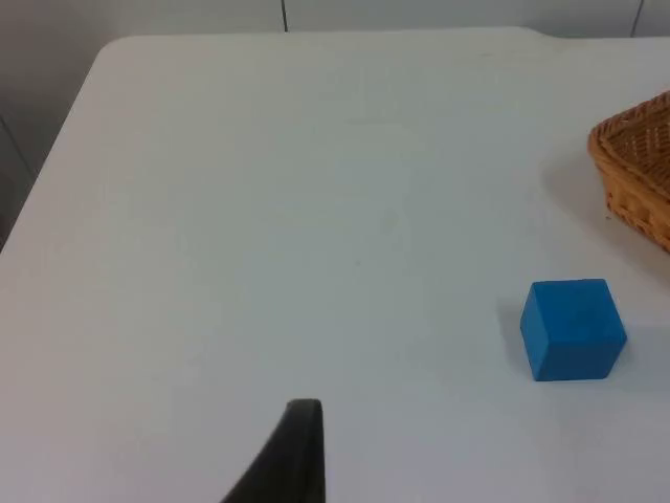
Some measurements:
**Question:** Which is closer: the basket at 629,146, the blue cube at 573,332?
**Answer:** The blue cube

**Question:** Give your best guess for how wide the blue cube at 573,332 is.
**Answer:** 2.7 inches

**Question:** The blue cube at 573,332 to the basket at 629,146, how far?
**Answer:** 8.0 inches

